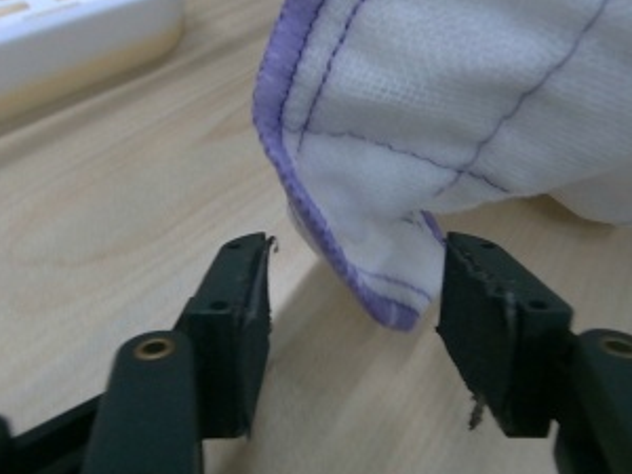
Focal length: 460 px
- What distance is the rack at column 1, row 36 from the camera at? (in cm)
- Approx. 13.4 centimeters.
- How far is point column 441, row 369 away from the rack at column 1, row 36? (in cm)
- Approx. 15.9 centimeters.
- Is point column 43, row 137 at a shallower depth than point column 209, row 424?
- No.
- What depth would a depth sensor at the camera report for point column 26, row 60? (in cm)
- Approx. 14.1 centimeters.
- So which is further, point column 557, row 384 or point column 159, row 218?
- Point column 159, row 218.
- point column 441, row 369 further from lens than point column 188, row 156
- No.
